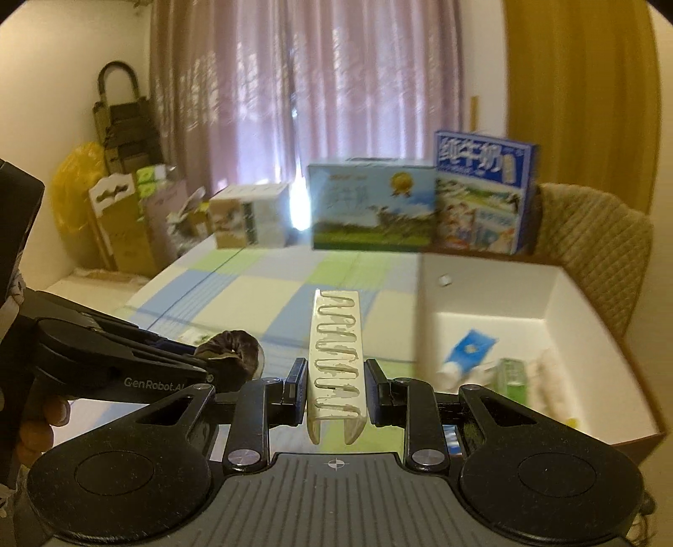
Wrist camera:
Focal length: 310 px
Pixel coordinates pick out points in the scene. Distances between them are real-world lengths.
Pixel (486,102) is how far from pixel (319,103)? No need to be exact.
0.93 m
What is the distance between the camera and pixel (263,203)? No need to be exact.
0.69 m
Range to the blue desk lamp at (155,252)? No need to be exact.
No blue desk lamp in view, so I can't say.
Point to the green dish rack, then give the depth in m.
I don't see a green dish rack.
